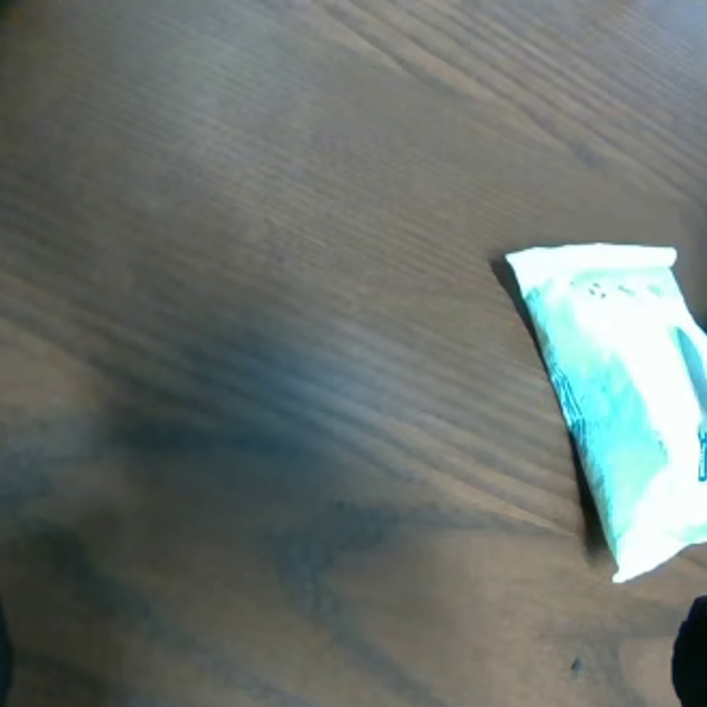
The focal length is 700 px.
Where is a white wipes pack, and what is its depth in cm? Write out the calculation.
Position in the image: (637, 374)
Edge pixels: (593, 245), (693, 543)
Apparent size = √((693 − 593)² + (543 − 245)²) = 314 px
Physical size ≈ 11.5 cm
Distance from the camera = focal length × physical size / apparent size = 700 × 11.5 / 314 = 25.6 cm
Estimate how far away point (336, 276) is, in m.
0.245
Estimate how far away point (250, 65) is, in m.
0.262
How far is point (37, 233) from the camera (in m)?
0.207
